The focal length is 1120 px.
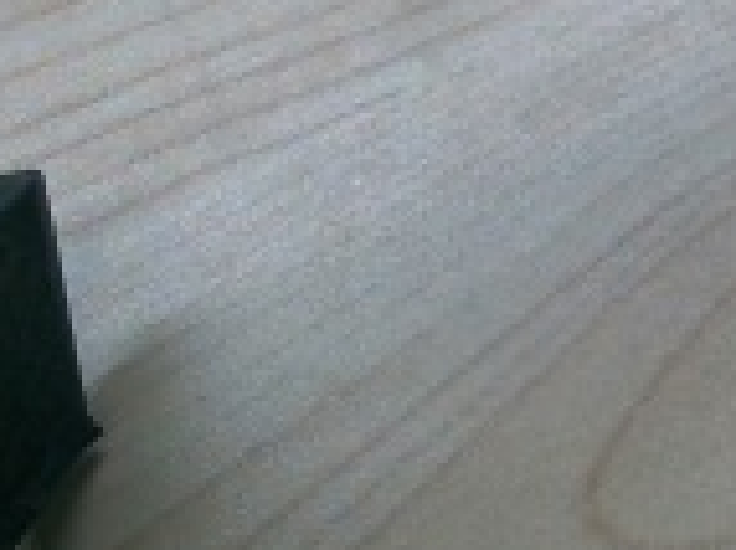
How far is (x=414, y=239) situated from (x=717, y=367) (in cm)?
3.6

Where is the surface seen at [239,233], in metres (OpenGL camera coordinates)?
(-0.013, 0.004, -0.126)

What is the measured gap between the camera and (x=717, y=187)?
0.122 meters

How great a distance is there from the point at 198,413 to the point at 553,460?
0.122 feet

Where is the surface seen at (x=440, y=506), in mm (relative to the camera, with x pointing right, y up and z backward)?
(8, -24, -116)

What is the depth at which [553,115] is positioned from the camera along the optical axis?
0.413 ft

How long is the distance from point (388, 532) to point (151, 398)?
1.12 inches

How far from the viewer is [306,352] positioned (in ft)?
0.398

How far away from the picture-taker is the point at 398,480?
0.117m

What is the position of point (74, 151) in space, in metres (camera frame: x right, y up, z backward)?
(-0.031, 0.014, -0.129)

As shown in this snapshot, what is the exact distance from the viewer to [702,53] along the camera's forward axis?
0.414 feet

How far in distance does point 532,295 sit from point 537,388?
10 millimetres

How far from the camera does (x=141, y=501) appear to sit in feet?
0.390

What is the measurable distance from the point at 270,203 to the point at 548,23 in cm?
3.8

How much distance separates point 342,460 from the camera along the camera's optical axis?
0.387 feet

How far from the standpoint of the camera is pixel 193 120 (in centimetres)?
13.0

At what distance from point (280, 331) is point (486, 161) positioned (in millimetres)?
29

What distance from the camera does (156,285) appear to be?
125 millimetres
